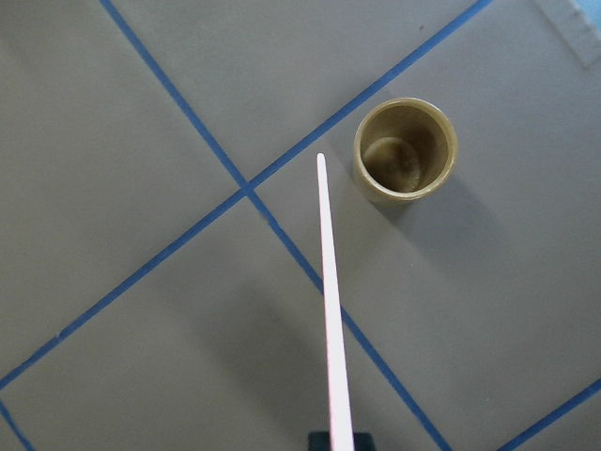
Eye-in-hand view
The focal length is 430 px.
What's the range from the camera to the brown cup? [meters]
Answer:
0.47
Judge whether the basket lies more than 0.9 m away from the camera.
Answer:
not in view
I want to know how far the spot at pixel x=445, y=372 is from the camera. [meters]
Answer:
0.47
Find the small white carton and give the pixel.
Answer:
not in view
